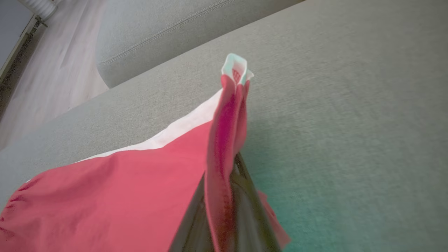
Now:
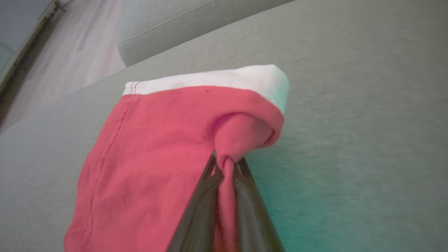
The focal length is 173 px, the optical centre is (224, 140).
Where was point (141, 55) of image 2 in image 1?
[120, 75]
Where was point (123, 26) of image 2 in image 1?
[100, 47]
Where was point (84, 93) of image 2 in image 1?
[63, 123]
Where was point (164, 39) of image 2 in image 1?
[142, 58]
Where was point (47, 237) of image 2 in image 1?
out of view
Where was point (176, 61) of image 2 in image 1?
[148, 89]
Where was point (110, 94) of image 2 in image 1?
[87, 124]
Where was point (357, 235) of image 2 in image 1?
out of view
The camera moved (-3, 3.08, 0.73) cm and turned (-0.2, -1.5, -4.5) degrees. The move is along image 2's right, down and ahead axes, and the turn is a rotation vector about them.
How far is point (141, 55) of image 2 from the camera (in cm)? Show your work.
In image 1: (120, 75)
Lens distortion: small
Without the rotation = (120, 75) rotated by (0.2, 1.5, 4.5) degrees = (131, 68)
Disparity in y = 68 - 55 = 13 px
Pixels from centre = 68 - 140 = -72 px
Depth = (focal length × move down - pixels from centre × move ahead) / disparity = (173 × 3.08 - (-72) × 0.73) / 13 = (532.84 - (-52.56)) / 13 = 585.4 / 13 = 45.0 cm
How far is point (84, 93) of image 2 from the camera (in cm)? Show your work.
In image 1: (63, 123)
Lens distortion: too large to triangulate
Depth ≈ 31.6 cm
